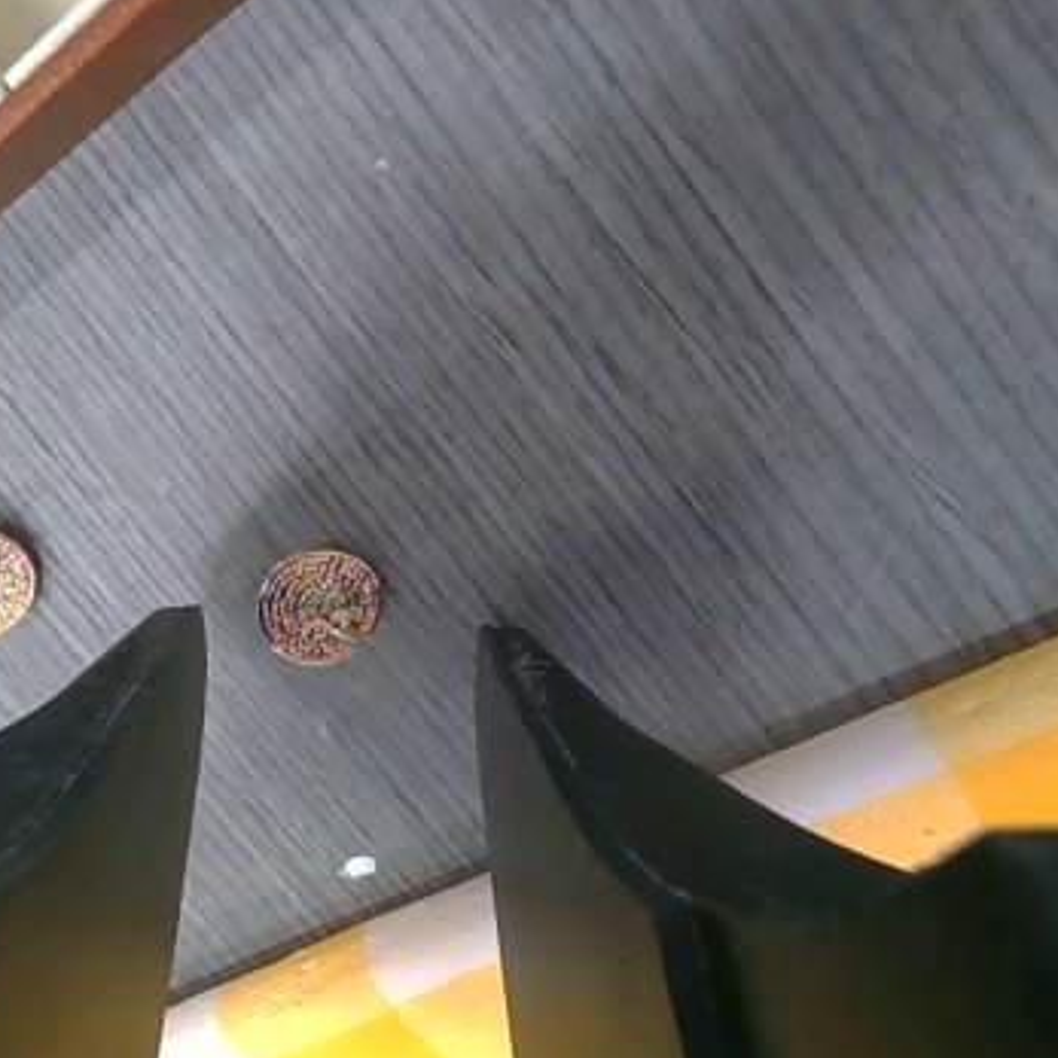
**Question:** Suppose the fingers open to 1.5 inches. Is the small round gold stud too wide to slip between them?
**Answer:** no

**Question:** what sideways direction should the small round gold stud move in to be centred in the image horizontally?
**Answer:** right

